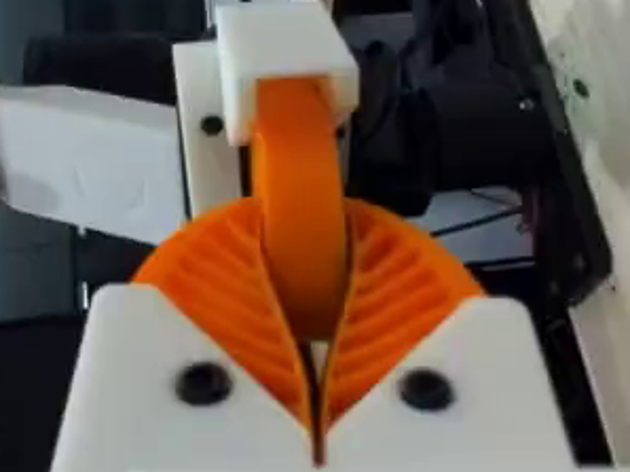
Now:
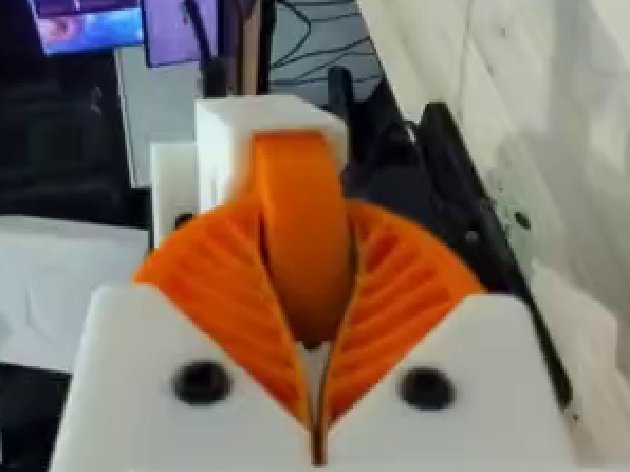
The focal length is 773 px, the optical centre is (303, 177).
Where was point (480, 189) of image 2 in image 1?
[542, 55]
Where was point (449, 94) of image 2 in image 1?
out of view
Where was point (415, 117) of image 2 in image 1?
out of view
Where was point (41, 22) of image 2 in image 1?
out of view
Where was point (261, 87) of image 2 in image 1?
out of view
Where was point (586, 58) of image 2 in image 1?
out of view
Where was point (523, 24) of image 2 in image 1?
out of view
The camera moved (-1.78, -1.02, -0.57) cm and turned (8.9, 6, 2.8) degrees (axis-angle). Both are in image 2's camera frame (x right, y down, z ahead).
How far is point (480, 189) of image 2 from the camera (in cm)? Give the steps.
In image 1: (542, 55)
Lens distortion: small
With the camera's turn undone = (542, 55) rotated by (-8.9, -6, -2.8) degrees = (450, 169)
Disparity in x = 450 - 480 = -30 px
Pixels from centre = 450 - 303 = 147 px
Depth = (focal length · move right - pixels from centre · move ahead) / disparity = (773 · (-1.78) - 147 · (-0.57)) / (-30) = (-1375.94 - (-83.79)) / (-30) = -1292.15 / (-30) = 43.1 cm
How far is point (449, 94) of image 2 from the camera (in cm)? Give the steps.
In image 1: out of view, so can't triangulate
Estimated depth ≈ 47.5 cm
